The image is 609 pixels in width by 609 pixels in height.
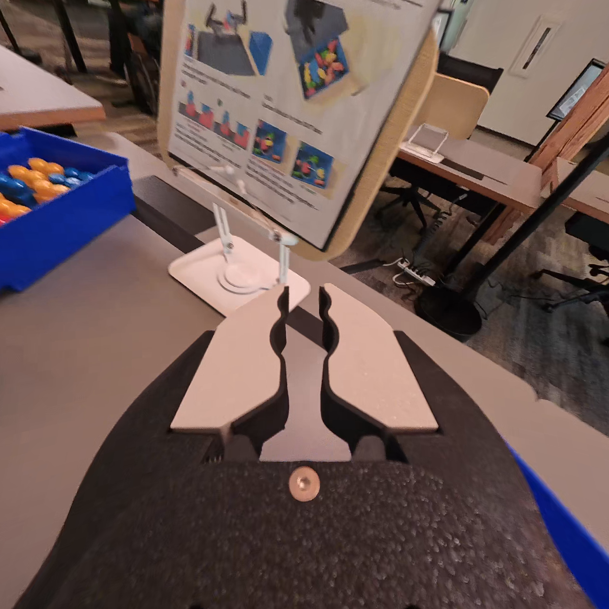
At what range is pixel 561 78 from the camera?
169.54 inches

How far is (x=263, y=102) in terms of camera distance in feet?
0.933

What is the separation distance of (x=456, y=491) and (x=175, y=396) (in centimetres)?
6.9

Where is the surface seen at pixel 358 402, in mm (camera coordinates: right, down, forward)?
(15, 27, 69)

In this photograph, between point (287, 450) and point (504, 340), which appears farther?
point (504, 340)

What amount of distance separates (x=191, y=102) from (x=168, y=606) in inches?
17.39

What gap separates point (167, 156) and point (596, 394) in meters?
2.185

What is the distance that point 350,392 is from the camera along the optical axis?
72 millimetres

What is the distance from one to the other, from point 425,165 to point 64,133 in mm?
1418

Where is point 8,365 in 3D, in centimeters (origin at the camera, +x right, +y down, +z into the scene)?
(-36.6, 7.6, 31.6)

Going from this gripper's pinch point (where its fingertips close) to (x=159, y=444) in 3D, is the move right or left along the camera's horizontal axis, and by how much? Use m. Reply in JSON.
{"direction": "left", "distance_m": 0.034}

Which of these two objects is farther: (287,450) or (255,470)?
(287,450)

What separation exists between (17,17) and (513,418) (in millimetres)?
7193

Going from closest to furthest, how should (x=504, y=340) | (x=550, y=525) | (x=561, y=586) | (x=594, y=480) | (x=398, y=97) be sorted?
(x=561, y=586) < (x=398, y=97) < (x=550, y=525) < (x=594, y=480) < (x=504, y=340)

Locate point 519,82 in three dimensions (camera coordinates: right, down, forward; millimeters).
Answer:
(3847, -3978, 4581)

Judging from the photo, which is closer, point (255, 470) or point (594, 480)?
point (255, 470)

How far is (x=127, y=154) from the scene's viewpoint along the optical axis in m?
0.689

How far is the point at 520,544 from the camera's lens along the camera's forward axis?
0.045m

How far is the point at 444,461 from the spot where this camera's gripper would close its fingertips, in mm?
102

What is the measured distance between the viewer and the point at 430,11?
0.197 m

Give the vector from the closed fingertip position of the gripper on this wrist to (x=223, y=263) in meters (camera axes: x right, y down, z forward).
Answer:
(-0.157, -0.071, 0.350)

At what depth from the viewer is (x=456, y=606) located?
0.120 feet

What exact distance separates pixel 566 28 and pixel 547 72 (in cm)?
51.0

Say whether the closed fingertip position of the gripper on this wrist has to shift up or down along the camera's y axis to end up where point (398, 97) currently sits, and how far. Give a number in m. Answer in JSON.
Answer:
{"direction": "up", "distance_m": 0.171}

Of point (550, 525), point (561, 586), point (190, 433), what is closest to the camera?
point (561, 586)

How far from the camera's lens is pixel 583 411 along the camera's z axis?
4.288 feet

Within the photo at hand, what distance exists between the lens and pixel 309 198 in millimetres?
287
